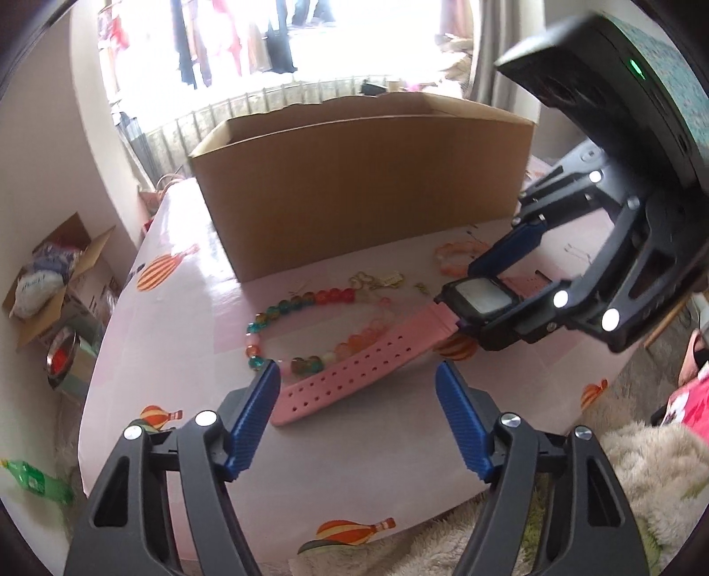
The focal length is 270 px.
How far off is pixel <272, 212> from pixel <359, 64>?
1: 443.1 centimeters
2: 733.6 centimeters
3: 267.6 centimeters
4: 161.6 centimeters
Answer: 3
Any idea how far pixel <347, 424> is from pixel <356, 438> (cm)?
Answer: 1.0 centimeters
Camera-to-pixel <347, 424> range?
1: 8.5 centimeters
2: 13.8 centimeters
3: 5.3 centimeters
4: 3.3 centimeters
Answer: 2
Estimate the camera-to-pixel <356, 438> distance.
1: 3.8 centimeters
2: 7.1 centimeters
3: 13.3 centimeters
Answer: 3
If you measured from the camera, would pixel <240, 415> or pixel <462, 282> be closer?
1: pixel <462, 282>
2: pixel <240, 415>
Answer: 2
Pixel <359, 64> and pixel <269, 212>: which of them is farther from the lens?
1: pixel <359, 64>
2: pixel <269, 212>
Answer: 1
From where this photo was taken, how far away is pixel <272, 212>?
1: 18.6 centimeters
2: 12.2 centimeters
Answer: 1
